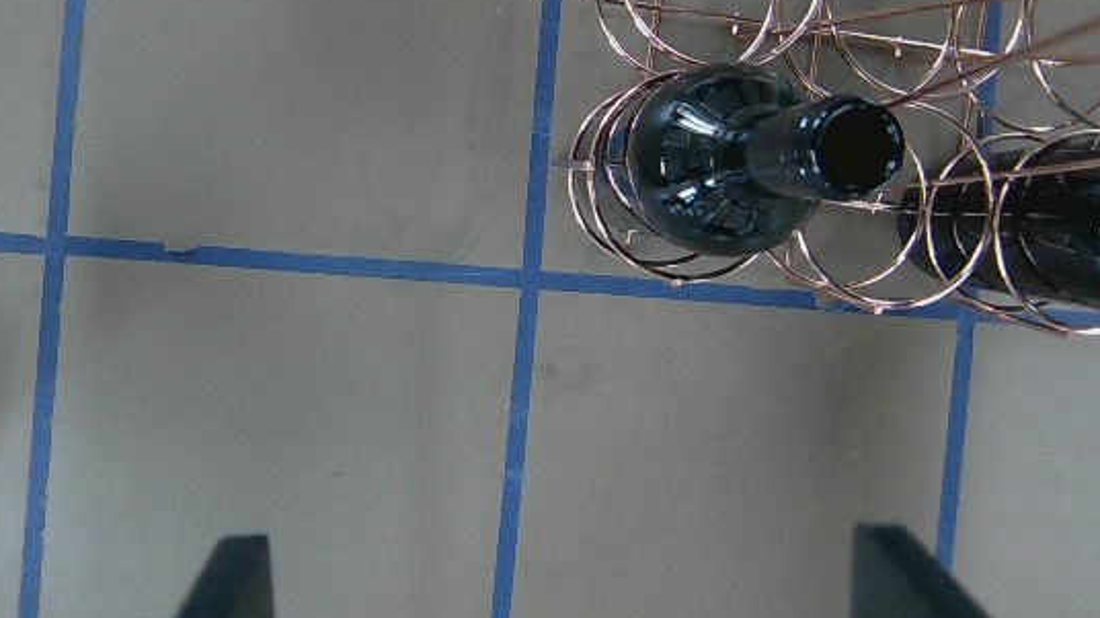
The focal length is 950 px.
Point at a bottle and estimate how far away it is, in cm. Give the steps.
Pixel: (719, 159)
Endpoints: (722, 253), (778, 75)
Size in pixels = √((778 − 722)² + (253 − 75)²) = 187 px
True size ≈ 6.7 cm
Distance from the camera = focal length × true size ÷ size in pixels = 950 × 6.7 ÷ 187 = 34.0 cm
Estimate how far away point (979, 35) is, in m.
0.510
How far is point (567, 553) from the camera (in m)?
0.508
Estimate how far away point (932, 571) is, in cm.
12.7
